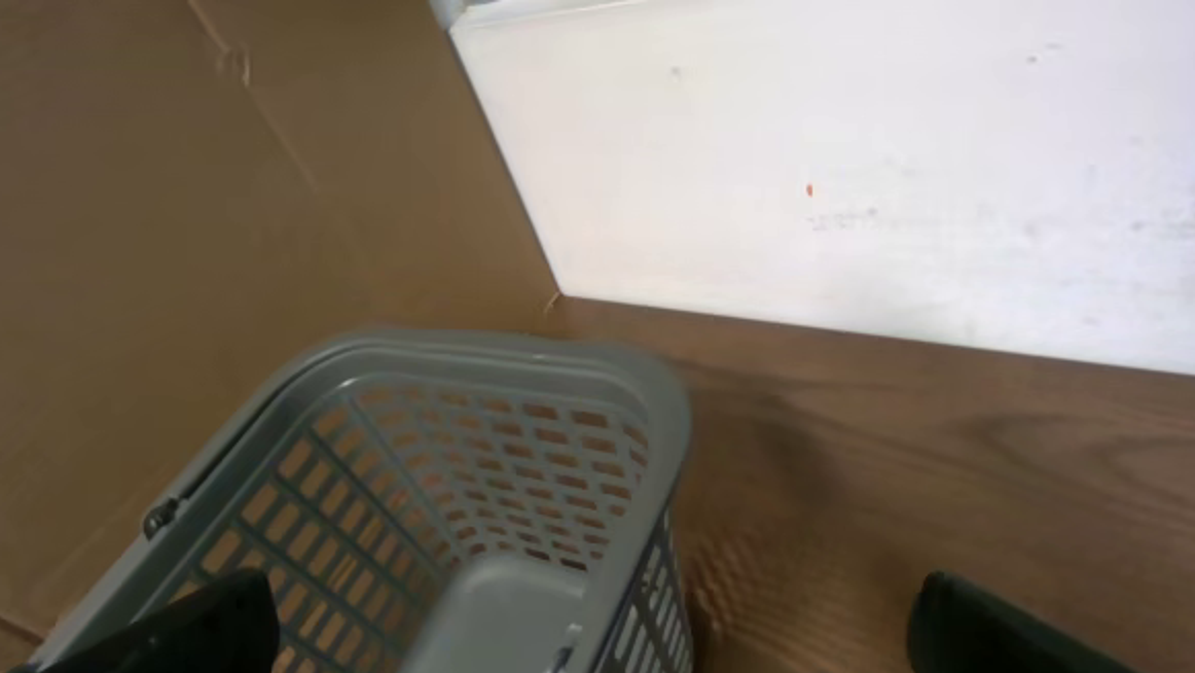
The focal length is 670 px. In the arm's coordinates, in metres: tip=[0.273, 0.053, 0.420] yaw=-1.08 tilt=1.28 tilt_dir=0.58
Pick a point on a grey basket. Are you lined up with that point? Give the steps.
Grey basket: at (439, 476)
Spot straight below the gripper: below the image
Error right in the image: about -0.202 m
Error up in the image: about 0.278 m
Image right, in the arm's axes = (cos(yaw), sin(yaw)) = (cos(-1.08), sin(-1.08)) = (0.471, -0.882)
Image up, in the arm's axes = (-sin(yaw), cos(yaw)) = (0.882, 0.471)
Move = error right * image right + error up * image up = -0.202 * (0.471, -0.882) + 0.278 * (0.882, 0.471) = (0.150, 0.309) m
New position = tip + move = (0.273, 0.053) + (0.150, 0.309) = (0.423, 0.362) m
Distance to move = sqrt(0.150^2 + 0.309^2) = 0.343 m
Lined up (within 0.02 m)? 0.343 >= 0.02, so no
